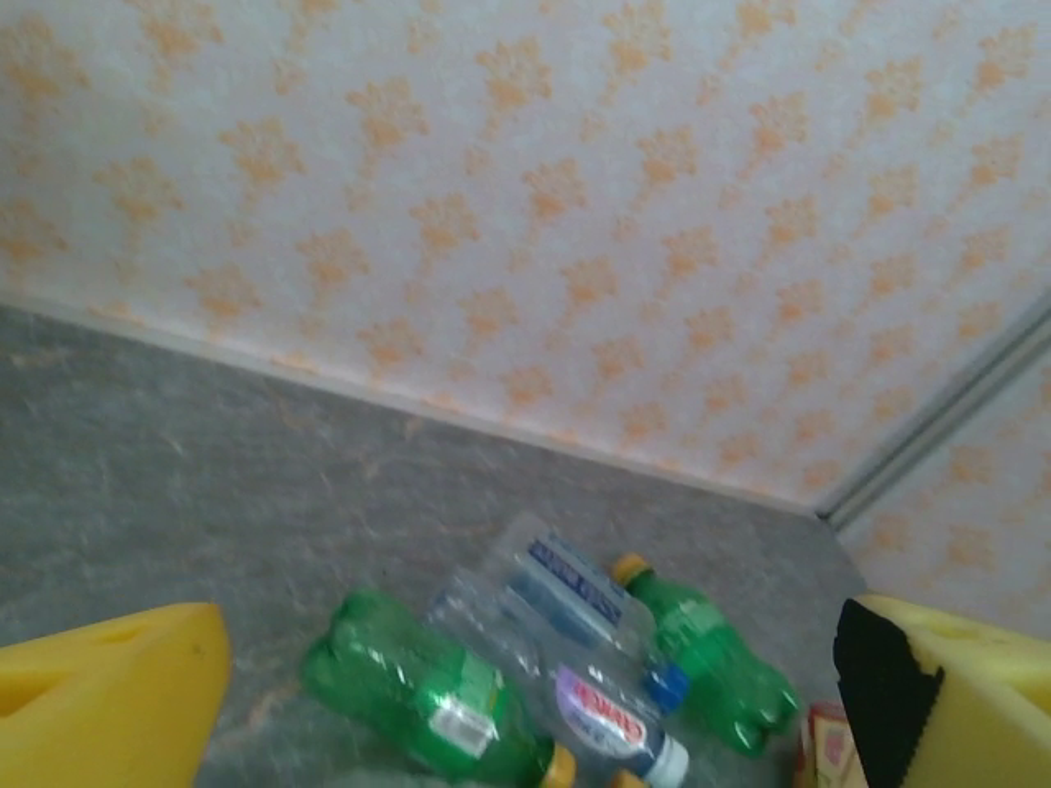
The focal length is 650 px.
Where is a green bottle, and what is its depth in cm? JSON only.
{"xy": [739, 696], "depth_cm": 42.5}
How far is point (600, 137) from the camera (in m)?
0.504
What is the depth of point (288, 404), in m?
0.516
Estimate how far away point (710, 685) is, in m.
0.438
